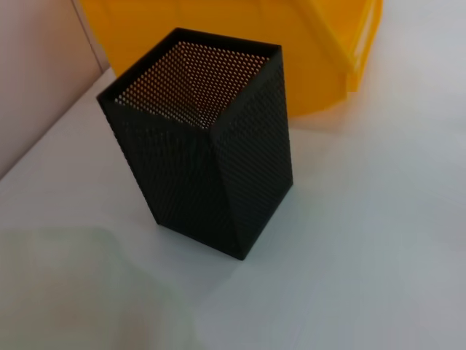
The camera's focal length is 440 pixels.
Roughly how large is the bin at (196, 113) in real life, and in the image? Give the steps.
Physical size ≈ 12.9 cm
Edges: (186, 30), (204, 243)
Size in the image = √((204 − 186)² + (243 − 30)²) = 214 px
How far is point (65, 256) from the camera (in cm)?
29.7
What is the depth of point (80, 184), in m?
0.345
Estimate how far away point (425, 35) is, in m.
0.402
